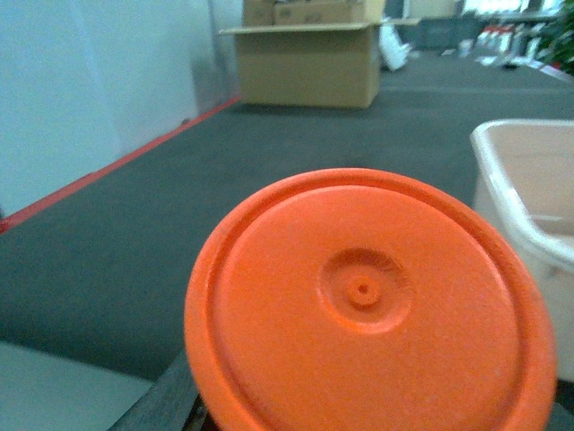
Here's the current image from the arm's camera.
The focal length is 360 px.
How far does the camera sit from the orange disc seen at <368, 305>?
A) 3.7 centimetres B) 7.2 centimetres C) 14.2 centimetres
B) 7.2 centimetres

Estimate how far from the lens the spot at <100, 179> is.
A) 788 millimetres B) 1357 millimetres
A) 788 millimetres

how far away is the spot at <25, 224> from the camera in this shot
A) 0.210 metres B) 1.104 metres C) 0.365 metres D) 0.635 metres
D) 0.635 metres

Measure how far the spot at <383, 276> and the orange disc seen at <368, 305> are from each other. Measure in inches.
0.3 inches

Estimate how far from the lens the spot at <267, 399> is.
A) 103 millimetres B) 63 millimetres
B) 63 millimetres

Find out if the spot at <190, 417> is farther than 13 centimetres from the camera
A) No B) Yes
A) No

